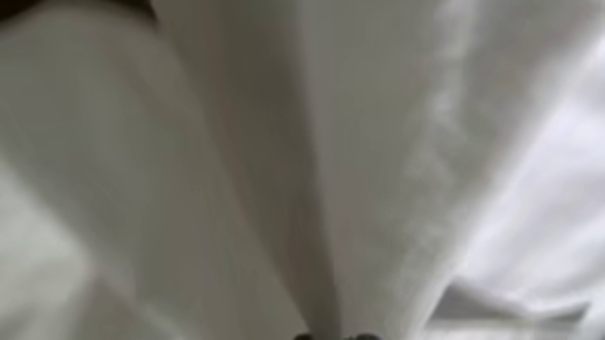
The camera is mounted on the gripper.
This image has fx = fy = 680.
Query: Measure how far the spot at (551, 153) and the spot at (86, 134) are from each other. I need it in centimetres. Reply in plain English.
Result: ~14 cm
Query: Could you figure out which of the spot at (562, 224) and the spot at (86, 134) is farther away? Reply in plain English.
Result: The spot at (562, 224), I'd say.
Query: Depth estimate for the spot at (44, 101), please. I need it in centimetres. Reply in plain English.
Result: It's 17 cm away.
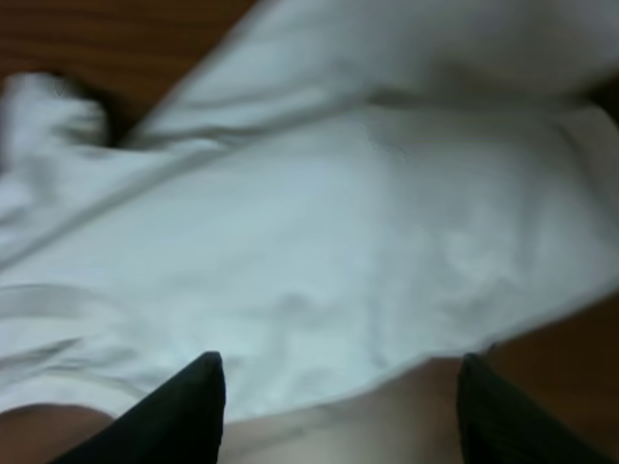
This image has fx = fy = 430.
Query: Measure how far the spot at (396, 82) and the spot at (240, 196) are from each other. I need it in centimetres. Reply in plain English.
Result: ~11 cm
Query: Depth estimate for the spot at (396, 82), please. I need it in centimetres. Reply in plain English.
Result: It's 25 cm away.
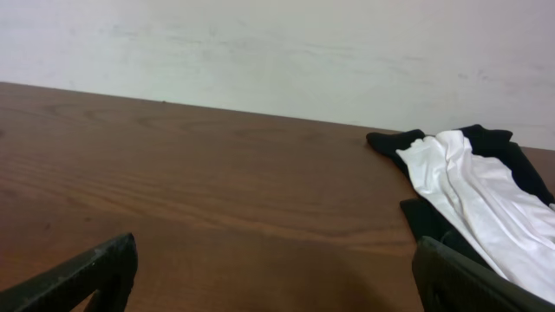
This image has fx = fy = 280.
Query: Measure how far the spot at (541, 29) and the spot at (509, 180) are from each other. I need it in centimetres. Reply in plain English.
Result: ~29 cm
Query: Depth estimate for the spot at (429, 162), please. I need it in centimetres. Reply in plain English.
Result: It's 43 cm away.
